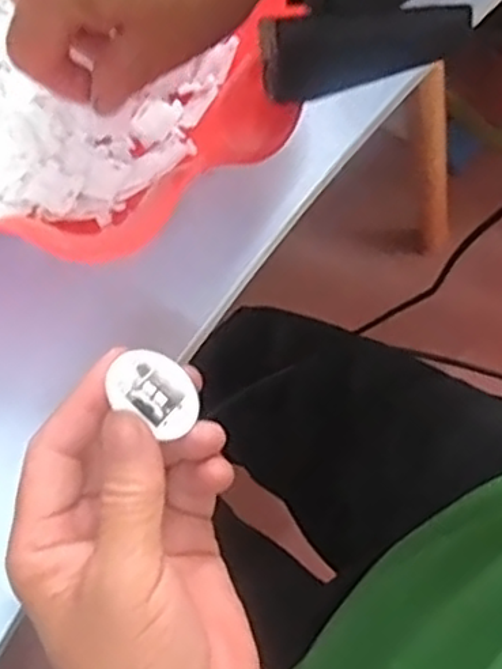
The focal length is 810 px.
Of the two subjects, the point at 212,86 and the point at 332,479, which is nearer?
the point at 212,86

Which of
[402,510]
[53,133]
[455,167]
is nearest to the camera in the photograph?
[53,133]

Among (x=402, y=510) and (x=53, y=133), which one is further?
(x=402, y=510)

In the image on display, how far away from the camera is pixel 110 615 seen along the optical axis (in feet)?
0.764

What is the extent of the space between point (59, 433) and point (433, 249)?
3.036 ft

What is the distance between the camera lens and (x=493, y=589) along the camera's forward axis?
33.9 cm

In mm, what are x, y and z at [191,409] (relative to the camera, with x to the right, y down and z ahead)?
(-21, 26, 274)

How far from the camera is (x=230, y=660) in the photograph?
25.3cm

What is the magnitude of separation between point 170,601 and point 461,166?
3.559 ft

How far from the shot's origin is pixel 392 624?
1.188 ft

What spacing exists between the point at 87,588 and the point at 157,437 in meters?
0.052

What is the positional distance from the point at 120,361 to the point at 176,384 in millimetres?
21

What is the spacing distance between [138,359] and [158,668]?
10.0cm

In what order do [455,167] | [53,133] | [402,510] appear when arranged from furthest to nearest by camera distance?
[455,167], [402,510], [53,133]

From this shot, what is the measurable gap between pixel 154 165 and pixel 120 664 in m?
0.219

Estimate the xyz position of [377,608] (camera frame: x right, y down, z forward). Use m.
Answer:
(0.058, 0.127, 0.374)

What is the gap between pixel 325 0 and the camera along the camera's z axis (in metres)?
0.289

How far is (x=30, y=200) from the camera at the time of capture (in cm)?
34.9

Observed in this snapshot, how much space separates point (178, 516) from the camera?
0.289 meters

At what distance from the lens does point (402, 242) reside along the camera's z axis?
1181 millimetres

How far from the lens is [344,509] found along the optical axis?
20.65 inches

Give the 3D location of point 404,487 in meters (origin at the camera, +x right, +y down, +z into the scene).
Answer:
(0.095, 0.096, 0.512)
